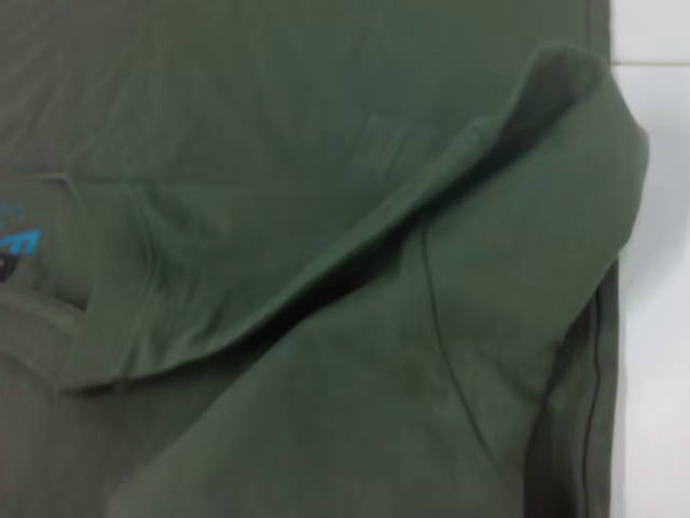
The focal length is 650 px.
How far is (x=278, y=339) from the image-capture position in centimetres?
25.2

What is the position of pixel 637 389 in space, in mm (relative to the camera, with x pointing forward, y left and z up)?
(219, -95, -43)

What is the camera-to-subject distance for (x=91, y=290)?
290mm

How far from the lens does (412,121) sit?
30.0cm

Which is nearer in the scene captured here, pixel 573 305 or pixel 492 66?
pixel 573 305

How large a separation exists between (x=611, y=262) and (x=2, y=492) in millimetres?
239

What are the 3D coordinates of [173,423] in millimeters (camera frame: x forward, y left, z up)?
(249, 68, -61)

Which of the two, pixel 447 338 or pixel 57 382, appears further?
pixel 57 382

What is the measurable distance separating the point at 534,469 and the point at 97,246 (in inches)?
8.29

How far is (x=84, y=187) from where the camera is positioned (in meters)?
0.324

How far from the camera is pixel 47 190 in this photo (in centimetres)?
32.8

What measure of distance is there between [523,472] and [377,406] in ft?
0.166

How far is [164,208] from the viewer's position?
0.305 m

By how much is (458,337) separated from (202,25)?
246 millimetres

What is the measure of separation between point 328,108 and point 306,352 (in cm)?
13.3

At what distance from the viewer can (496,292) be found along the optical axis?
0.731ft

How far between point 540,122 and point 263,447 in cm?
15.1

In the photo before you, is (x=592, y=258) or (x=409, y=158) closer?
(x=592, y=258)

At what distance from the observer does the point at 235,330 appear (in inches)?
10.31

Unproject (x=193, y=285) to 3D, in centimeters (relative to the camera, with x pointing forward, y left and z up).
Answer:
(28.0, 6.8, -1.0)

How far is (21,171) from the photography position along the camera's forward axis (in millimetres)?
340

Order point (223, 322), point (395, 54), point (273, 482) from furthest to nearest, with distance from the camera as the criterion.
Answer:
point (395, 54), point (223, 322), point (273, 482)

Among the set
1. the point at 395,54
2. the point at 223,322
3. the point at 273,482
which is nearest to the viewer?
the point at 273,482
